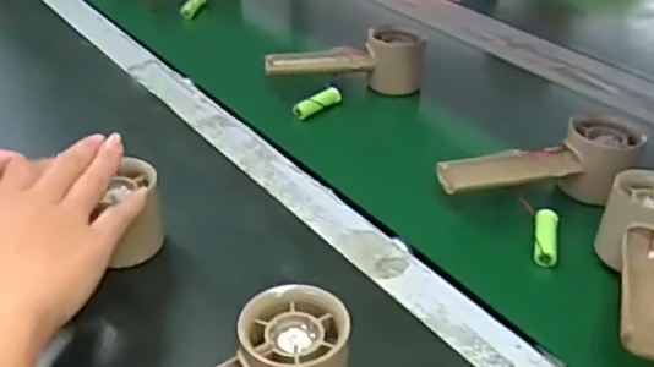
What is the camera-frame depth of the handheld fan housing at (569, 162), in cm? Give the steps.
Opposite edges: (438, 162), (614, 177)
True size across the view ≈ 13.7 cm
Size in pixels = sqrt((614 - 438)^2 + (177 - 162)^2) = 177 px
Focal length ≈ 690 px
Depth = focal length * true size / size in pixels = 690 * 13.7 / 177 = 53.4 cm
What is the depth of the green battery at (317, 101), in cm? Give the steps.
Opposite edges: (294, 114), (340, 92)
True size across the view ≈ 4.8 cm
Size in pixels = sqrt((340 - 294)^2 + (114 - 92)^2) = 51 px
Depth = focal length * true size / size in pixels = 690 * 4.8 / 51 = 64.9 cm
